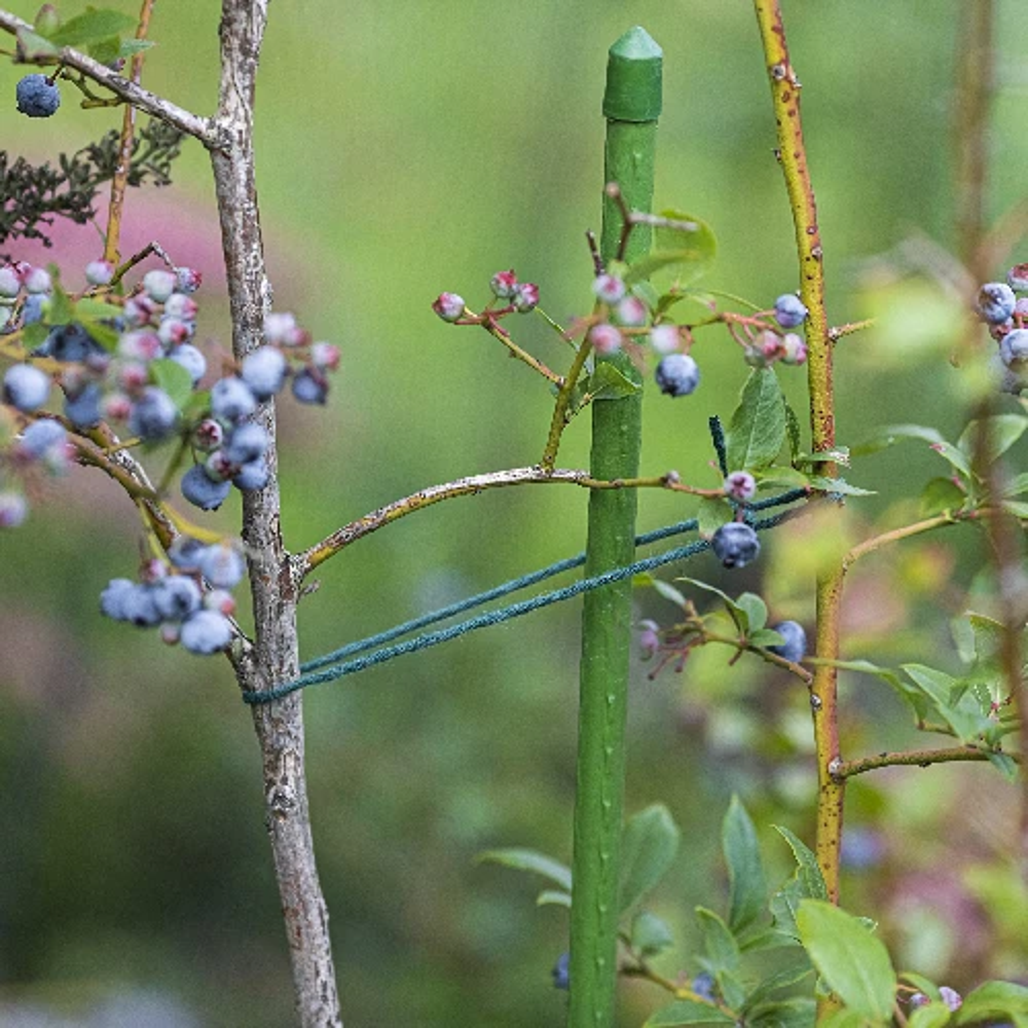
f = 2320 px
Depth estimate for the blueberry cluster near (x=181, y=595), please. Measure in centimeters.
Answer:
~53.1cm
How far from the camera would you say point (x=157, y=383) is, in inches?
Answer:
~20.3in
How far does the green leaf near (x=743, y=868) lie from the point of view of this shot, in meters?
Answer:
~0.696m
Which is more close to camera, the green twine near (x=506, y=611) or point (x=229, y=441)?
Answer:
point (x=229, y=441)
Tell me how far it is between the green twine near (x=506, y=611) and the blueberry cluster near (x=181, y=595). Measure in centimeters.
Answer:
~12.3cm
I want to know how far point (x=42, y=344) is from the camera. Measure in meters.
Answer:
~0.535m
